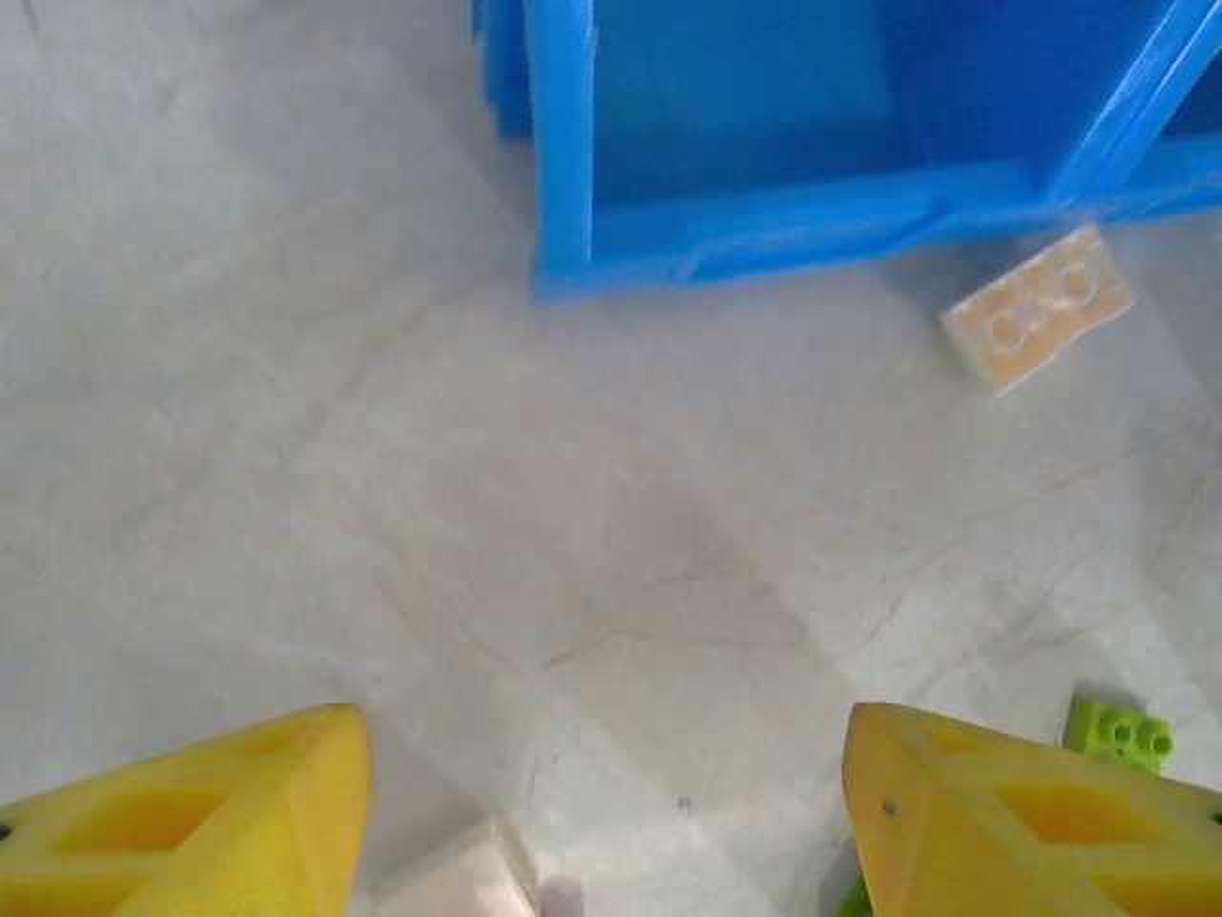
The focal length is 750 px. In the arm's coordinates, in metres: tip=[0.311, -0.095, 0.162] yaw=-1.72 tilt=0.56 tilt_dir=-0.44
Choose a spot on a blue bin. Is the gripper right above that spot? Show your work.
Blue bin: pixel (722, 138)
Where the gripper would land: (519, 612)
Gap right in the image ~ 0.066 m
Gap up in the image ~ 0.154 m
Image right, in the arm's axes = (cos(yaw), sin(yaw)) = (cos(-1.72), sin(-1.72)) = (-0.149, -0.989)
Image up, in the arm's axes = (-sin(yaw), cos(yaw)) = (0.989, -0.149)
Move = gap right * image right + gap up * image up = 0.066 * (-0.149, -0.989) + 0.154 * (0.989, -0.149) = (0.142, -0.088) m
New position = tip + move = (0.311, -0.095) + (0.142, -0.088) = (0.453, -0.183) m
Length of the move = sqrt(0.142**2 + (-0.088)**2) = 0.167 m
Lined up (within 0.02 m)? 0.167 >= 0.02, so no
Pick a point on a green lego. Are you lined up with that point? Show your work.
Green lego: pixel (1100, 730)
Where the gripper would land: (519, 612)
Gap right in the image ~ 0.199 m
Gap up in the image ~ -0.045 m
Image right, in the arm's axes = (cos(yaw), sin(yaw)) = (cos(-1.72), sin(-1.72)) = (-0.149, -0.989)
Image up, in the arm's axes = (-sin(yaw), cos(yaw)) = (0.989, -0.149)
Move = gap right * image right + gap up * image up = 0.199 * (-0.149, -0.989) + (-0.045) * (0.989, -0.149) = (-0.074, -0.190) m
New position = tip + move = (0.311, -0.095) + (-0.074, -0.190) = (0.237, -0.285) m
Length of the move = sqrt((-0.074)**2 + (-0.190)**2) = 0.204 m
Lined up (within 0.02 m)? 0.204 >= 0.02, so no
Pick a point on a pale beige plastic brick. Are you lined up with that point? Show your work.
Pale beige plastic brick: pixel (1012, 325)
Where the gripper would land: (519, 612)
Gap right in the image ~ 0.157 m
Gap up in the image ~ 0.090 m
Image right, in the arm's axes = (cos(yaw), sin(yaw)) = (cos(-1.72), sin(-1.72)) = (-0.149, -0.989)
Image up, in the arm's axes = (-sin(yaw), cos(yaw)) = (0.989, -0.149)
Move = gap right * image right + gap up * image up = 0.157 * (-0.149, -0.989) + 0.090 * (0.989, -0.149) = (0.066, -0.169) m
New position = tip + move = (0.311, -0.095) + (0.066, -0.169) = (0.377, -0.264) m
Length of the move = sqrt(0.066**2 + (-0.169)**2) = 0.181 m
Lined up (within 0.02 m)? 0.181 >= 0.02, so no
